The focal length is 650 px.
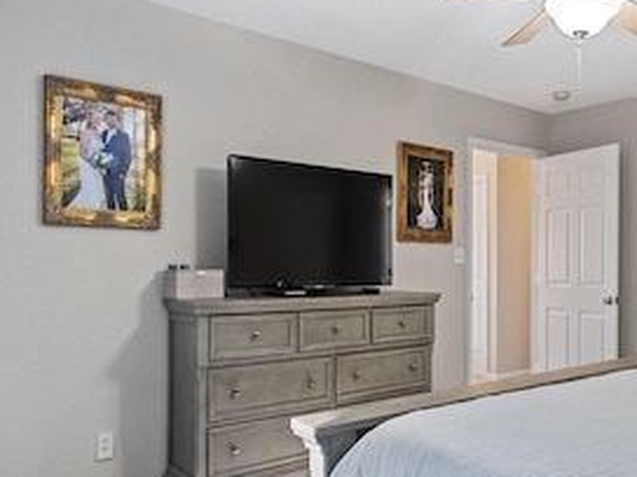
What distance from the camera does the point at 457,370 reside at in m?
4.55

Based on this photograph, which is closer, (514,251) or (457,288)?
(457,288)

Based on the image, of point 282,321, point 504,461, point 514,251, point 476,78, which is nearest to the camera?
point 504,461

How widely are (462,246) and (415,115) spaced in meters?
0.99

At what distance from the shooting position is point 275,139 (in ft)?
12.5

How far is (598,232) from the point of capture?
451 centimetres

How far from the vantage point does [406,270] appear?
4359 mm

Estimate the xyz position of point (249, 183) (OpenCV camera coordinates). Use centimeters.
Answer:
(-32, -27, 351)

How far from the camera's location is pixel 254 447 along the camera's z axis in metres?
3.22

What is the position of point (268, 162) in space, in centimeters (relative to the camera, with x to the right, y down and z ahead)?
(-23, -39, 356)

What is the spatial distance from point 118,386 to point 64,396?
227 millimetres

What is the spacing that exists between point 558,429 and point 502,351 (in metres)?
4.63

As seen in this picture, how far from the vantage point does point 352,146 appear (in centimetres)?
411

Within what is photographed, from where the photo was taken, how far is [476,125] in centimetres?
471

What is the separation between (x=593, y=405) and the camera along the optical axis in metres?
1.85

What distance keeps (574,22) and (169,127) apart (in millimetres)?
2056

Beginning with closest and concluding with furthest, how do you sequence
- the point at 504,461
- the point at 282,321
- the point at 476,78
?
the point at 504,461
the point at 282,321
the point at 476,78

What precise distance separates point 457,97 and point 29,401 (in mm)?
3182

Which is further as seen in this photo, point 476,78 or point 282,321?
point 476,78

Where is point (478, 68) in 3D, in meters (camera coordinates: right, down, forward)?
(1.05, -1.09, 4.12)

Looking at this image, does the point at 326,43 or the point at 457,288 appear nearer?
the point at 326,43

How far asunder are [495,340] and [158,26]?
13.3 ft

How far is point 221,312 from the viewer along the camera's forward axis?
317 centimetres
